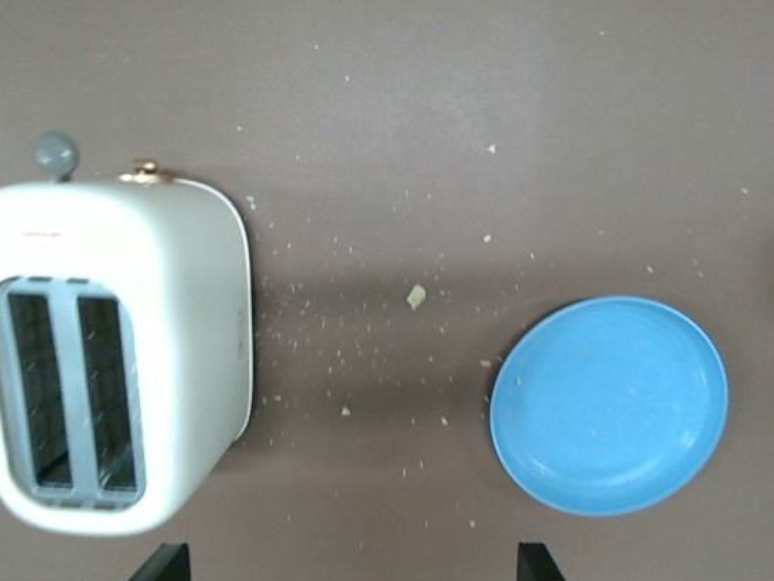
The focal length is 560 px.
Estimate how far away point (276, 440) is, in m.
0.51
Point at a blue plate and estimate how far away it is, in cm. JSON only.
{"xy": [610, 399], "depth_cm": 48.2}
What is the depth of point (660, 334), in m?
0.46
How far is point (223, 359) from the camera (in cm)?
40.1
